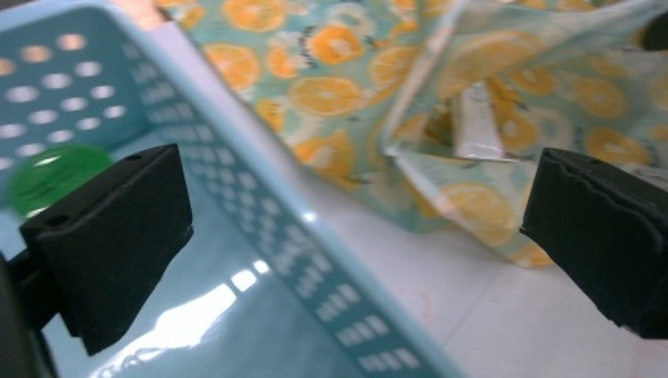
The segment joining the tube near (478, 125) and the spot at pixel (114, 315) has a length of 21.5 cm.
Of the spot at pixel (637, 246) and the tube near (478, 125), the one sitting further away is the tube near (478, 125).
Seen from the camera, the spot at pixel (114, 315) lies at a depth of 6.3 cm.
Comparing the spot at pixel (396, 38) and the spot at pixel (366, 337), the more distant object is the spot at pixel (396, 38).
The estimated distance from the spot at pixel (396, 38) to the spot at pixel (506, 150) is 13.4 cm.
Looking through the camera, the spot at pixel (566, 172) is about 7.4 cm away.
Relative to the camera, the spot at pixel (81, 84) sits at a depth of 17.7 cm.
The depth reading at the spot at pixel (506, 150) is 26.5 cm.
